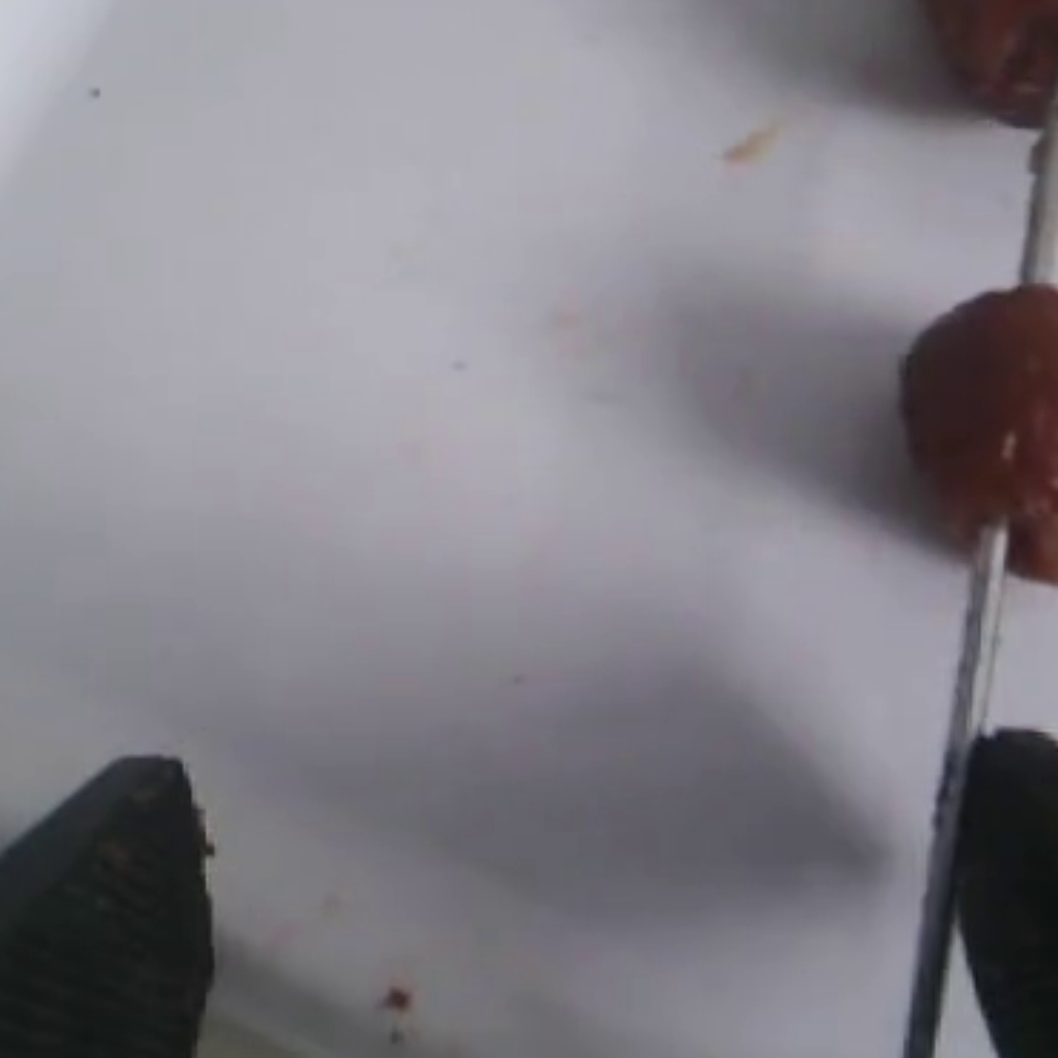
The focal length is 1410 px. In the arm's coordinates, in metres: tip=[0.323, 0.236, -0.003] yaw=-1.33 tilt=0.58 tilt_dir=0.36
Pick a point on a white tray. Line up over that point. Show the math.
White tray: pixel (255, 347)
Where the gripper would land: (583, 842)
Error right in the image ≈ -0.037 m
Error up in the image ≈ 0.051 m
Image right, in the arm's axes = (cos(yaw), sin(yaw)) = (cos(-1.33), sin(-1.33)) = (0.238, -0.971)
Image up, in the arm's axes = (-sin(yaw), cos(yaw)) = (0.971, 0.238)
Move = error right × image right + error up × image up = -0.037 × (0.238, -0.971) + 0.051 × (0.971, 0.238) = (0.041, 0.048) m
New position = tip + move = (0.323, 0.236) + (0.041, 0.048) = (0.364, 0.284) m
Distance to move = √(0.041² + 0.048²) = 0.063 m
Lined up before moving (within 0.02 m)? 0.063 ≥ 0.02, so no
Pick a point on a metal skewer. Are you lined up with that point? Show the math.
Metal skewer: pixel (1056, 141)
Where the gripper would land: (583, 842)
Error right in the image ≈ 0.047 m
Error up in the image ≈ 0.070 m
Image right, in the arm's axes = (cos(yaw), sin(yaw)) = (cos(-1.33), sin(-1.33)) = (0.238, -0.971)
Image up, in the arm's axes = (-sin(yaw), cos(yaw)) = (0.971, 0.238)
Move = error right × image right + error up × image up = 0.047 × (0.238, -0.971) + 0.070 × (0.971, 0.238) = (0.079, -0.029) m
New position = tip + move = (0.323, 0.236) + (0.079, -0.029) = (0.402, 0.207) m
Distance to move = √(0.079² + (-0.029)²) = 0.084 m
Lined up (within 0.02 m)? 0.084 ≥ 0.02, so no
